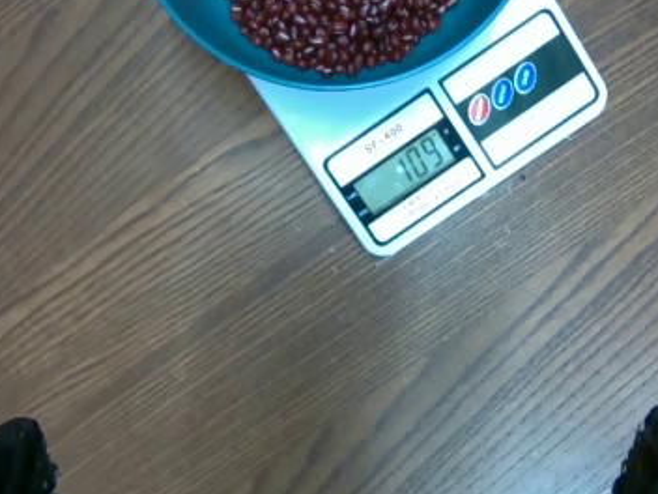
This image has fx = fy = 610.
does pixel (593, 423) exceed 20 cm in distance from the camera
yes
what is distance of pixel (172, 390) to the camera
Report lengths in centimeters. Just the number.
35.1
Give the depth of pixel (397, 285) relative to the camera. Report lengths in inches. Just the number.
13.4
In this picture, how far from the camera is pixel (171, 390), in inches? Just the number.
13.8
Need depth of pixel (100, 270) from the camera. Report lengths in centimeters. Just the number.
35.0
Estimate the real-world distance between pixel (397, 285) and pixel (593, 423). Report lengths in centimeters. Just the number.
13.6
